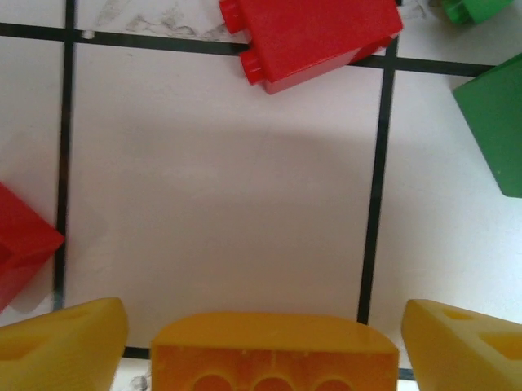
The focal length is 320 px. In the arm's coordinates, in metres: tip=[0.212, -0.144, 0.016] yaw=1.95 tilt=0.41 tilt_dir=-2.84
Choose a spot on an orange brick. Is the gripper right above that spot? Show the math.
Orange brick: at (273, 358)
Where the gripper would land: (264, 314)
Gap right in the picture ≈ 0.002 m
Gap up in the picture ≈ -0.005 m
Picture right, in the arm's axes = (cos(yaw), sin(yaw)) = (cos(1.95), sin(1.95)) = (-0.370, 0.929)
Picture up, in the arm's axes = (-sin(yaw), cos(yaw)) = (-0.929, -0.370)
Move = gap right * picture right + gap up * picture up = 0.002 * (-0.370, 0.929) + (-0.005) * (-0.929, -0.370) = (0.004, 0.004) m
New position = tip + move = (0.212, -0.144) + (0.004, 0.004) = (0.216, -0.140) m
Length of the move = sqrt(0.004^2 + 0.004^2) = 0.006 m
Lined up (within 0.02 m)? 0.006 < 0.02, so yes
